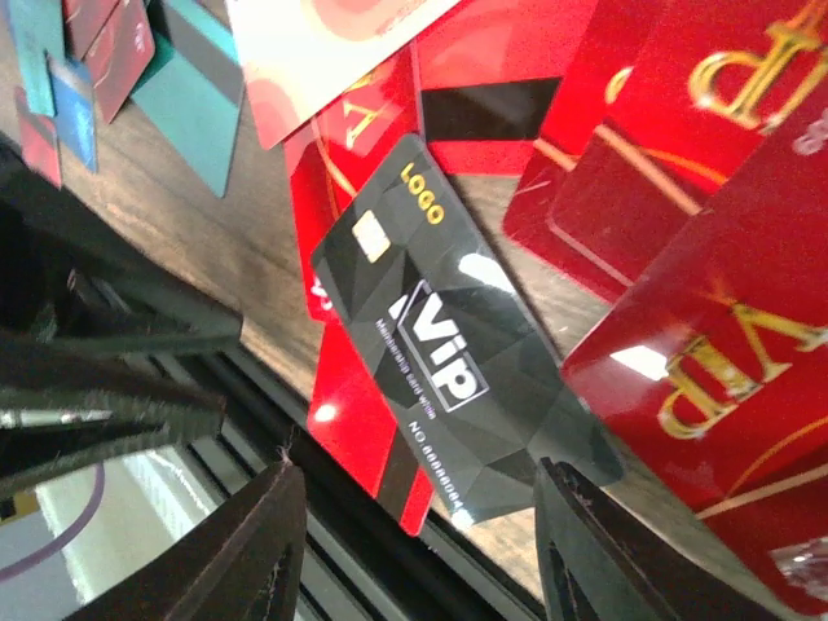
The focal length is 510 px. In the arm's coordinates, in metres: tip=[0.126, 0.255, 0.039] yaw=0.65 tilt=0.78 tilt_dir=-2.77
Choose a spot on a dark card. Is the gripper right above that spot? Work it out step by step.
Dark card: at (456, 352)
Spot straight below the gripper: (504, 440)
Gap right in the image ≈ -0.014 m
Gap up in the image ≈ 0.018 m
Image right, in the arm's axes = (cos(yaw), sin(yaw)) = (cos(0.65), sin(0.65)) = (0.796, 0.605)
Image up, in the arm's axes = (-sin(yaw), cos(yaw)) = (-0.605, 0.796)
Move = gap right × image right + gap up × image up = -0.014 × (0.796, 0.605) + 0.018 × (-0.605, 0.796) = (-0.022, 0.006) m
Target = tip + move = (0.126, 0.255) + (-0.022, 0.006) = (0.104, 0.261) m
Distance to move = √((-0.022)² + 0.006²) = 0.023 m
Lined up (within 0.02 m)? 0.023 ≥ 0.02, so no
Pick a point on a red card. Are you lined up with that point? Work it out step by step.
Red card: at (352, 421)
Spot straight below the gripper: (504, 440)
Gap right in the image ≈ -0.056 m
Gap up in the image ≈ -0.015 m (as if seen from straight overhead; perspective puts the point's pixel above the landing spot)
Image right, in the arm's axes = (cos(yaw), sin(yaw)) = (cos(0.65), sin(0.65)) = (0.796, 0.605)
Image up, in the arm's axes = (-sin(yaw), cos(yaw)) = (-0.605, 0.796)
Move = gap right × image right + gap up × image up = -0.056 × (0.796, 0.605) + (-0.015) × (-0.605, 0.796) = (-0.036, -0.046) m
Target = tip + move = (0.126, 0.255) + (-0.036, -0.046) = (0.090, 0.209) m
Distance to move = √((-0.036)² + (-0.046)²) = 0.058 m
Lined up (within 0.02 m)? 0.058 ≥ 0.02, so no
